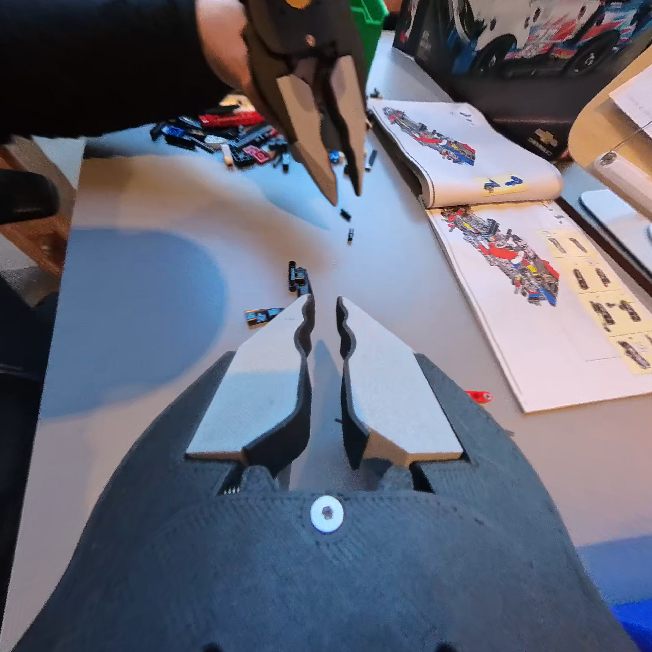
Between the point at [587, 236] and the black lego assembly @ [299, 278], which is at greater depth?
the point at [587, 236]
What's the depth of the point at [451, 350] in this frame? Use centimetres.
~25 centimetres
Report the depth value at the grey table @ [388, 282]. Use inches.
~11 inches
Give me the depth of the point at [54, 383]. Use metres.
~0.20 metres
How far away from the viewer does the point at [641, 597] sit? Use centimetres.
~17 centimetres
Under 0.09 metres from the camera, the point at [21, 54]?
no
